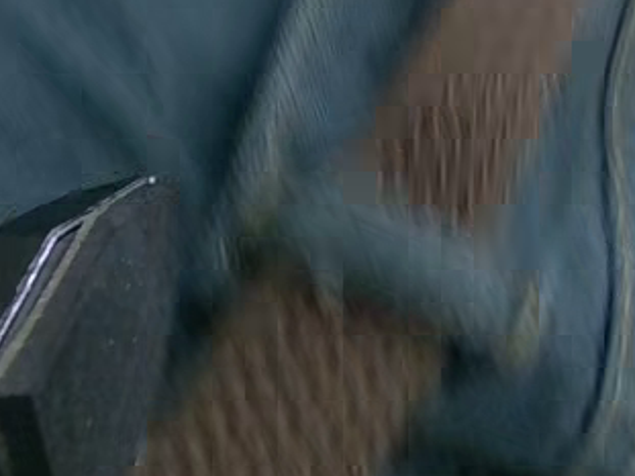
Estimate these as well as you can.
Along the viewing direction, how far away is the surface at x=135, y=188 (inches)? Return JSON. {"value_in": 3.5}
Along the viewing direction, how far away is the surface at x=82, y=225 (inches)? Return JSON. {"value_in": 3.0}
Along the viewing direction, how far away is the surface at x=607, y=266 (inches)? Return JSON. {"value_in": 6.0}
